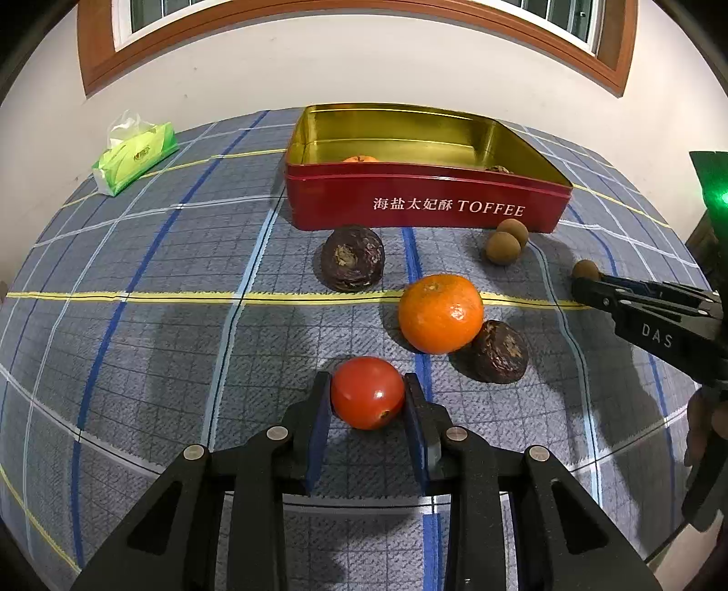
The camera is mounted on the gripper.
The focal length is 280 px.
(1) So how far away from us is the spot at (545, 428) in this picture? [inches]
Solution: 4.6 inches.
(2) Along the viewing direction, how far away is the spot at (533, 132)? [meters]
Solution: 0.441 meters.
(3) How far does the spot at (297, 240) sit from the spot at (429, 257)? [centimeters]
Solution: 9.2 centimeters.
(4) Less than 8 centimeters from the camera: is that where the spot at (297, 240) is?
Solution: No.
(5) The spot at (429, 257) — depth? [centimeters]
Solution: 18.1 centimeters.
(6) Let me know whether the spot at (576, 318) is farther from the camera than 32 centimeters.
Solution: No.
